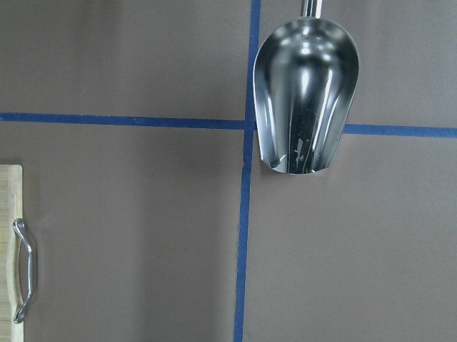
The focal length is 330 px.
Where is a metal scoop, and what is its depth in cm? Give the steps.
Location: (305, 92)
Edge pixels: (253, 87), (355, 87)
Span in the image = 355 − 253 = 102 px
Physical span ≈ 9.5 cm
Depth = focal length × physical span / span in the image = 330 × 9.5 / 102 = 30.7 cm
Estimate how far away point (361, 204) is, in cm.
34.4
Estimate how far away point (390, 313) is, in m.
0.344
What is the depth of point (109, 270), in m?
0.374
